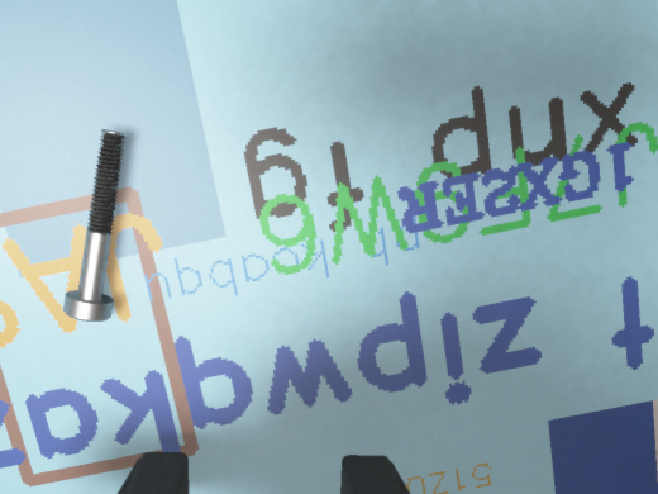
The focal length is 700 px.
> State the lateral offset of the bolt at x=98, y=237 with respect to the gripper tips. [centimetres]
3.2 centimeters left
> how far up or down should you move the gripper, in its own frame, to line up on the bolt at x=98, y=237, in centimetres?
5.0 centimeters up
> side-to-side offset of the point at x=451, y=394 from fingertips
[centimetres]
4.0 centimeters right
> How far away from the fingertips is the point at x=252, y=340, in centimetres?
3.0 centimeters
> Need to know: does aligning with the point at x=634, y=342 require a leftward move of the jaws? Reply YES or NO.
NO
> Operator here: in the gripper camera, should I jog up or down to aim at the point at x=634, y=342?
up
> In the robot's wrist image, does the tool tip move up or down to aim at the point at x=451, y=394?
up
